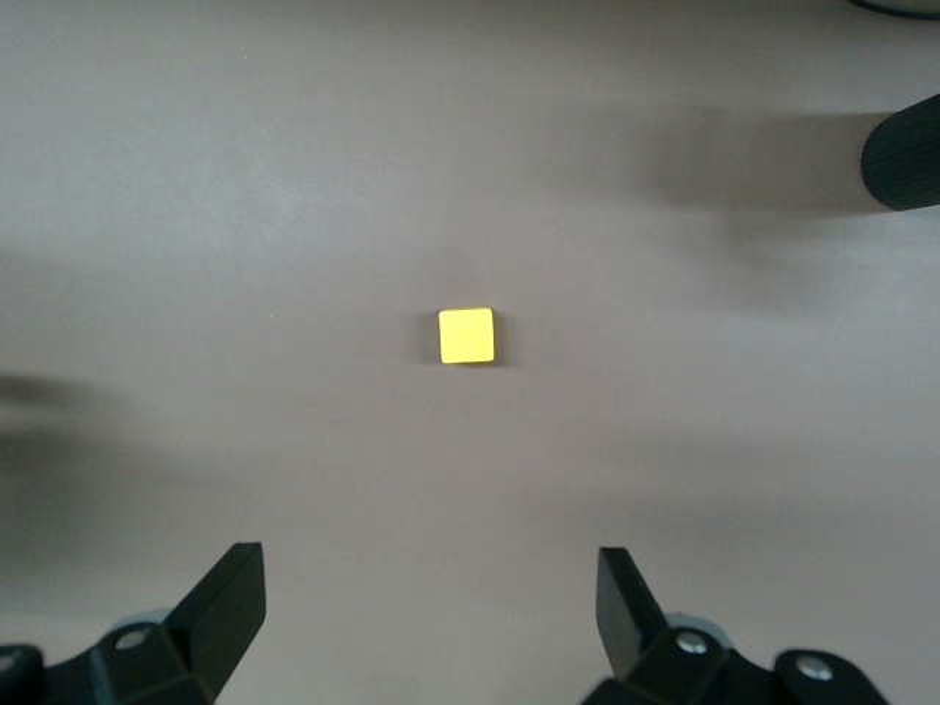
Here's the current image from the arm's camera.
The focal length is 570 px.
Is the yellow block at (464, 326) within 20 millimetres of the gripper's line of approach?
no

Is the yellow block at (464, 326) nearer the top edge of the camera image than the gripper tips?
Yes.

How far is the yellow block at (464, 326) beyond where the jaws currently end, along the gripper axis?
Close to 14.8 inches.

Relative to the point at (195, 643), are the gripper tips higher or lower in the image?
The gripper tips are higher in the image.

